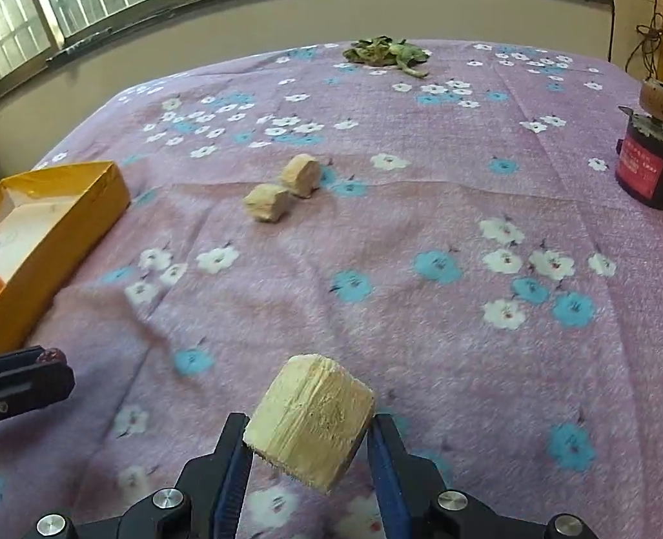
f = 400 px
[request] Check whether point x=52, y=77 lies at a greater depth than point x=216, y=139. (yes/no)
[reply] yes
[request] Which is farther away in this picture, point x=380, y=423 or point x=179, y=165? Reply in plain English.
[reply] Of point x=380, y=423 and point x=179, y=165, the one sitting further away is point x=179, y=165.
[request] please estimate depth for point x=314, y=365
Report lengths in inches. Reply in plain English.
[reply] The distance from the camera to point x=314, y=365 is 4.2 inches.
